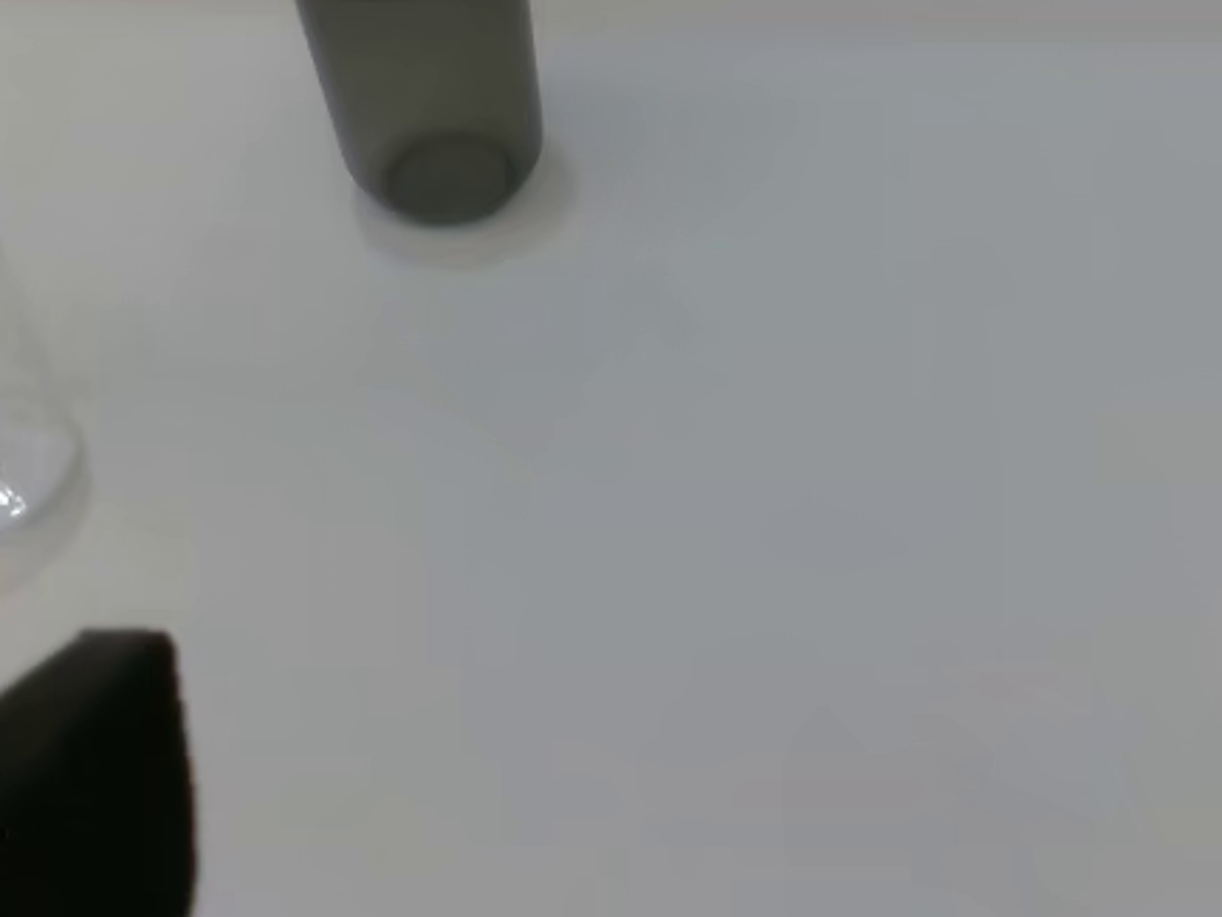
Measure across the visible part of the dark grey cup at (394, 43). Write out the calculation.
Real size ≈ 6.1 cm
Edge pixels: (310, 52), (529, 30)
Size in the image = sqrt((529 - 310)^2 + (52 - 30)^2) = 220 px
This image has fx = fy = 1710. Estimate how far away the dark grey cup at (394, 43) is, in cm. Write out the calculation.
Distance from the camera = focal length * real size / size in the image = 1710 * 6.1 / 220 = 47.4 cm
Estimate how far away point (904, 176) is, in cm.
53.4
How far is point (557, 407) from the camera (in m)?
0.471
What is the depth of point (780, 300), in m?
0.498
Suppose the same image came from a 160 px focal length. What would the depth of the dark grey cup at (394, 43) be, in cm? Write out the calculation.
Distance from the camera = focal length * real size / size in the image = 160 * 6.1 / 220 = 4.4 cm
